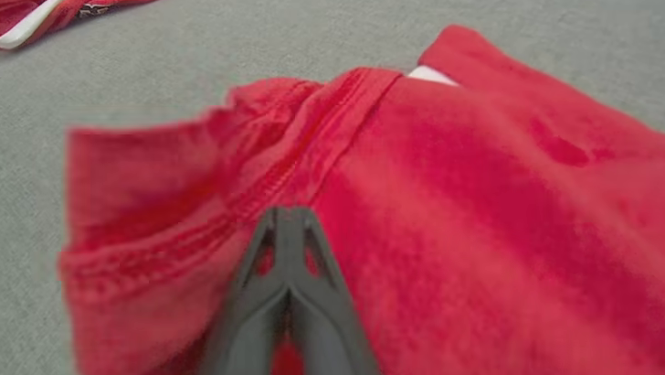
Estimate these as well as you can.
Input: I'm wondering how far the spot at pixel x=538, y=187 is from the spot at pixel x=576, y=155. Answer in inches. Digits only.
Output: 1.2
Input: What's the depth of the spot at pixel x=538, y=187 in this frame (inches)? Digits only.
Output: 4.4
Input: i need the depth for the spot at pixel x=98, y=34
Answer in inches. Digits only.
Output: 11.7
